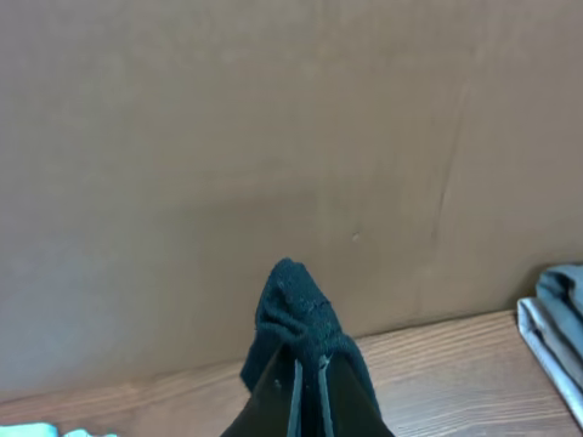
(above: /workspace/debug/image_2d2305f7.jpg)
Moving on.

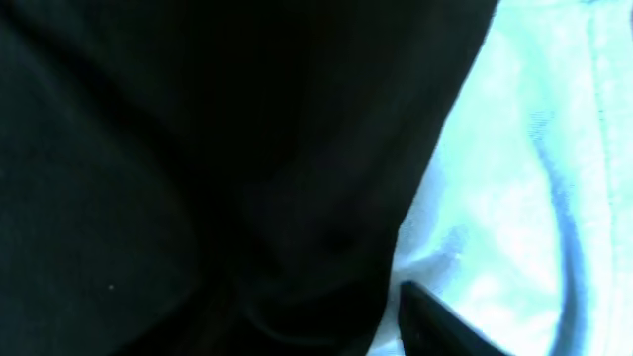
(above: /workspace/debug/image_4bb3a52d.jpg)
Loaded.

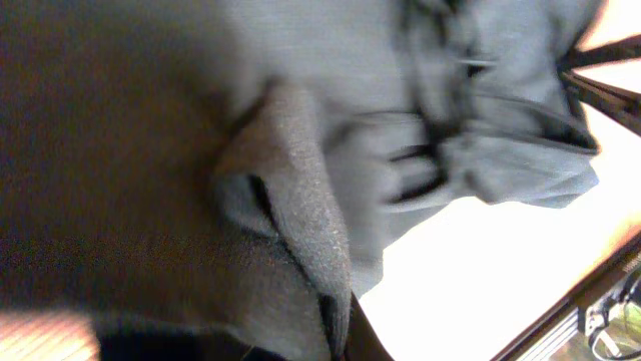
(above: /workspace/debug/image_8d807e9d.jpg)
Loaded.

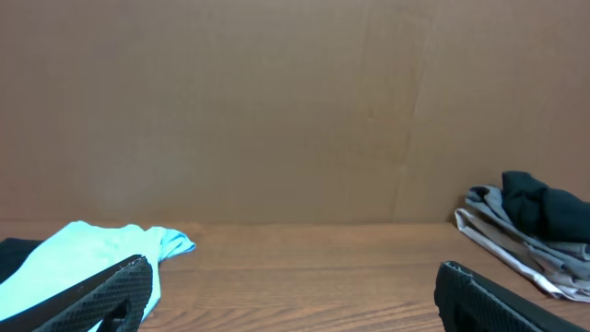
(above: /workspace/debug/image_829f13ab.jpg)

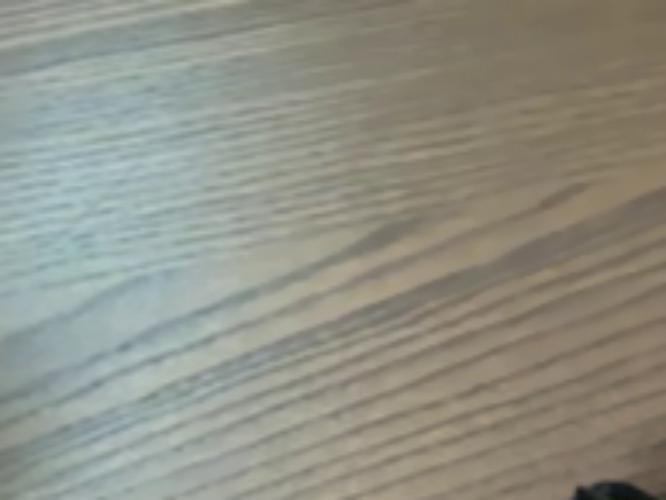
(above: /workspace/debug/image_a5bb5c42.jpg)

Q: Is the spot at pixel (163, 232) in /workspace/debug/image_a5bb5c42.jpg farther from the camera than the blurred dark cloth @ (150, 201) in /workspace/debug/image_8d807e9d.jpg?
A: yes
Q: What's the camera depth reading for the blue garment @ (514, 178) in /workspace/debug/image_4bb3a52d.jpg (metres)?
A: approximately 0.108 m
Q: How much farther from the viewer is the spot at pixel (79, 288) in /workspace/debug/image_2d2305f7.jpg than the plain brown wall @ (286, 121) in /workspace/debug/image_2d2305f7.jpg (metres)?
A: approximately 0.114 m
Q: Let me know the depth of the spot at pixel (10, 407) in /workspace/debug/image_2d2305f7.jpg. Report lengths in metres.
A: approximately 0.597 m
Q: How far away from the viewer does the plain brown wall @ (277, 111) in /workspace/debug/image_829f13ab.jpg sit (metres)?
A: approximately 0.575 m
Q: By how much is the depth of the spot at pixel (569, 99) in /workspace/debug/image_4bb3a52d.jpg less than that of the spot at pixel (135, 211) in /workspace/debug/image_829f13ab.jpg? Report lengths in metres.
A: 0.504 m
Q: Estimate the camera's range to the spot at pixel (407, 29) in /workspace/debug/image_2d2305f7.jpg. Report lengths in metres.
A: approximately 0.284 m
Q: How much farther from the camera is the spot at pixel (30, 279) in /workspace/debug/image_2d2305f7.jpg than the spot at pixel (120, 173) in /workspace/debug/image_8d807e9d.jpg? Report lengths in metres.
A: 0.263 m
